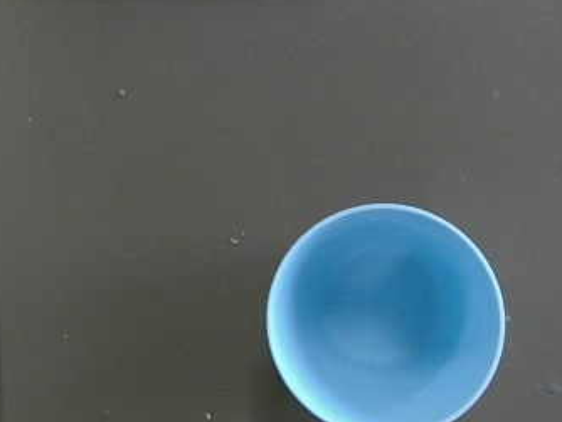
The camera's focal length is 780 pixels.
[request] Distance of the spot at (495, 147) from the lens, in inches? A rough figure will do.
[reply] Approximately 13 inches.
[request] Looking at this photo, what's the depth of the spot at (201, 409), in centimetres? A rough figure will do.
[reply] Approximately 34 centimetres.
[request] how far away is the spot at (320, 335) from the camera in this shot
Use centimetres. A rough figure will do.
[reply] Approximately 33 centimetres.
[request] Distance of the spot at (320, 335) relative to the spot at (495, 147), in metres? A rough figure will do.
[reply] Approximately 0.11 metres.
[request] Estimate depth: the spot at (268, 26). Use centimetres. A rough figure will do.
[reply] Approximately 35 centimetres.
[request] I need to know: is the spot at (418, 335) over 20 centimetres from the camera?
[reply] Yes.
